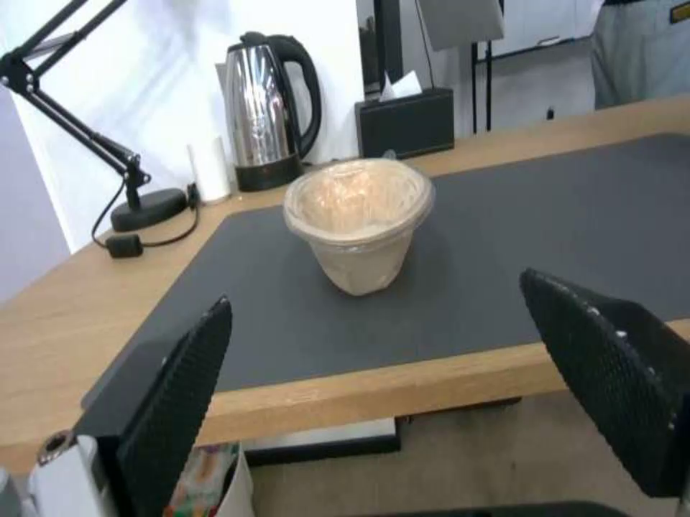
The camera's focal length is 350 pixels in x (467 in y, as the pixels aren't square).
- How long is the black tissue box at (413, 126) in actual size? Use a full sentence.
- The estimate for the length of the black tissue box at (413, 126) is 19.9 cm.
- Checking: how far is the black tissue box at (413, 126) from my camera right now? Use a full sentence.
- The picture puts the black tissue box at (413, 126) at a depth of 70.6 cm.
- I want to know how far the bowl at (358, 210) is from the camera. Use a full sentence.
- The bowl at (358, 210) is at a depth of 41.1 cm.
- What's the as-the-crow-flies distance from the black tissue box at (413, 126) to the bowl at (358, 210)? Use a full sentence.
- The distance of the black tissue box at (413, 126) from the bowl at (358, 210) is about 35.9 cm.
